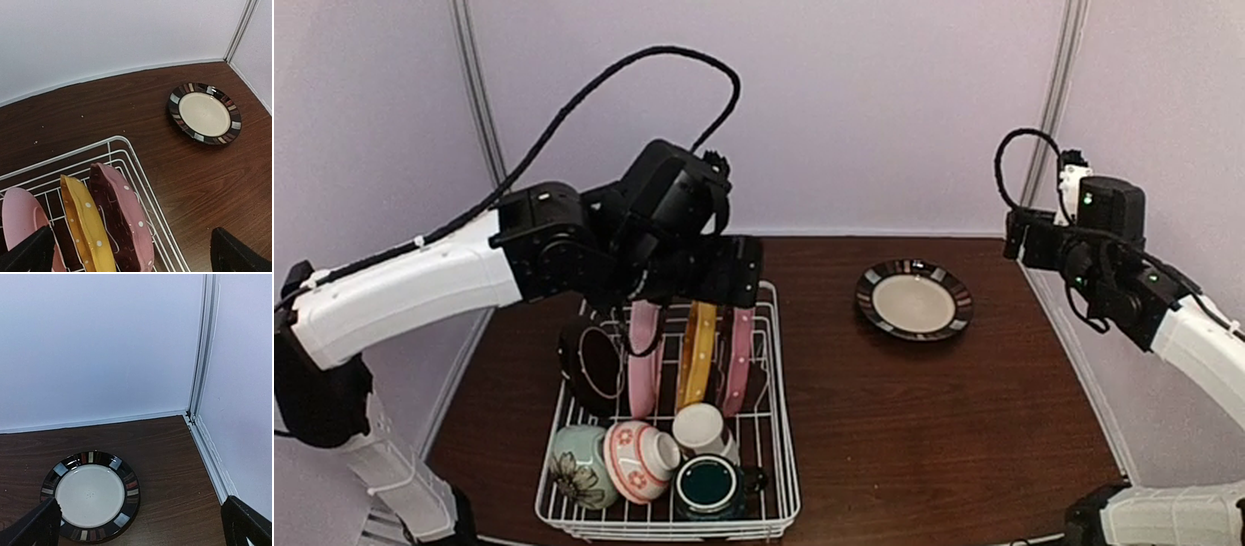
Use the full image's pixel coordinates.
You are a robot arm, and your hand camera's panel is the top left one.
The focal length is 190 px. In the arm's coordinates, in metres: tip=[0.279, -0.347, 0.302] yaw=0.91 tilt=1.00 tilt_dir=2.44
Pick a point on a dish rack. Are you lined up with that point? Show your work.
Dish rack: pixel (140, 171)
Going straight down, the gripper lands at: (121, 248)
Gap right in the image ≈ 0.038 m
Gap up in the image ≈ 0.170 m
Image right, in the arm's axes = (cos(yaw), sin(yaw)) = (cos(0.91), sin(0.91)) = (0.614, 0.790)
Image up, in the arm's axes = (-sin(yaw), cos(yaw)) = (-0.790, 0.614)
Move = gap right × image right + gap up × image up = 0.038 × (0.614, 0.790) + 0.170 × (-0.790, 0.614) = (-0.111, 0.134) m
Goal = tip + move = (0.279, -0.347) + (-0.111, 0.134) = (0.168, -0.213) m
Distance to move = √((-0.111)² + 0.134²) = 0.174 m
Lined up (within 0.02 m)? 0.174 ≥ 0.02, so no
